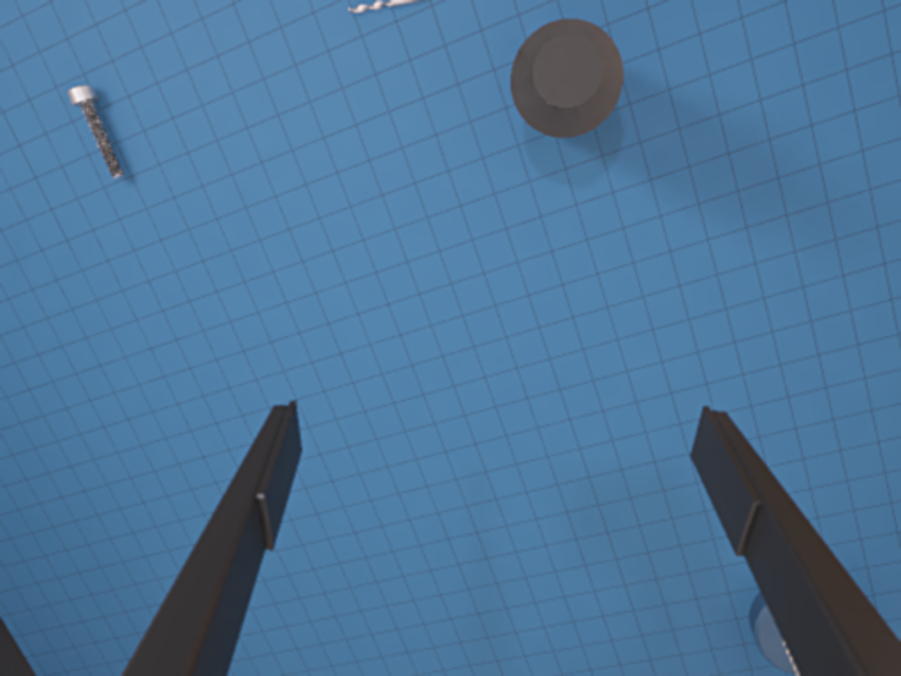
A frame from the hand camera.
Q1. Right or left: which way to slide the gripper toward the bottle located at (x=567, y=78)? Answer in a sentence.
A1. For alignment with the bottle located at (x=567, y=78), the direction of travel is right.

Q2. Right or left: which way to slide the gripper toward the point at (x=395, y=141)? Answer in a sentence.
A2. For alignment with the point at (x=395, y=141), the direction of travel is left.

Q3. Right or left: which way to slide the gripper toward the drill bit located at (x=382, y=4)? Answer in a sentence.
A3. For alignment with the drill bit located at (x=382, y=4), the direction of travel is left.

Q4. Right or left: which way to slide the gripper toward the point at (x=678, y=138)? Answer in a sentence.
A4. For alignment with the point at (x=678, y=138), the direction of travel is right.

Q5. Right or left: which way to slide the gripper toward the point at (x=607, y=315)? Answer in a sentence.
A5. For alignment with the point at (x=607, y=315), the direction of travel is right.

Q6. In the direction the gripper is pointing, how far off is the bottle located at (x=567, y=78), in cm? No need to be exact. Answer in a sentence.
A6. The approach depth from the fingertips to the bottle located at (x=567, y=78) is about 21 centimeters.

